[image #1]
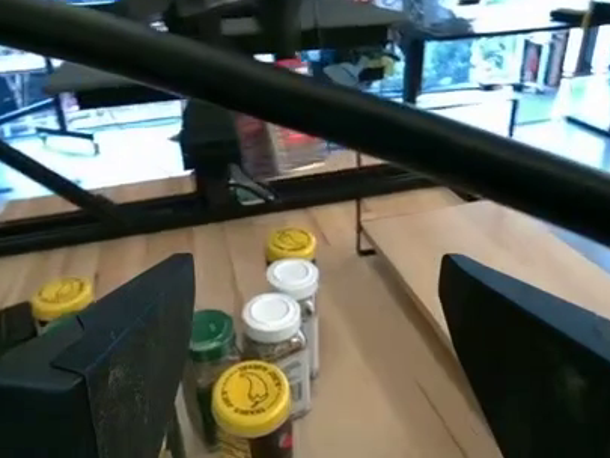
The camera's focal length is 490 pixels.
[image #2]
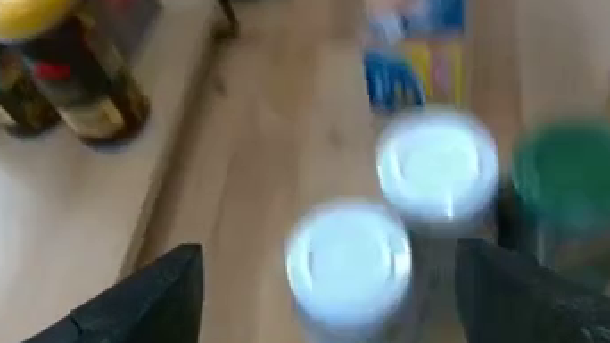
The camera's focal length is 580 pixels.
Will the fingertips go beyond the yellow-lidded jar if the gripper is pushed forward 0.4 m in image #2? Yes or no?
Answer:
Yes.
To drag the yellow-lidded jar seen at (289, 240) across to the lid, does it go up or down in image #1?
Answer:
Down.
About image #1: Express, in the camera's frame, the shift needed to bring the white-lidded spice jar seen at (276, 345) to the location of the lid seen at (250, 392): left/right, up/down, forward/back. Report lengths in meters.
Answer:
Left 0.016 m / down 0.010 m / back 0.061 m.
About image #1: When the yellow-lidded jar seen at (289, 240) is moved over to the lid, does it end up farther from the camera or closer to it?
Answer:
Closer.
